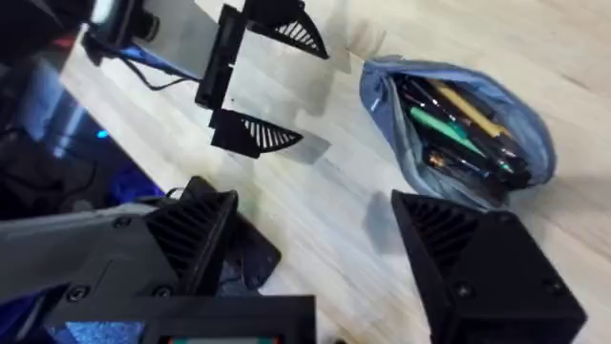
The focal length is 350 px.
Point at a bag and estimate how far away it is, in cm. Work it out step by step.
Pixel: (458, 143)
Edge pixels: (369, 112), (556, 158)
Size in pixels = sqrt((556 - 369)^2 + (158 - 112)^2) = 193 px
Physical size: about 19.6 cm
Distance = focal length * physical size / size in pixels = 350 * 19.6 / 193 = 35.5 cm
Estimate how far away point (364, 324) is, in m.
0.453
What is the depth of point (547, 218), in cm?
37.3
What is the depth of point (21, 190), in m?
2.185
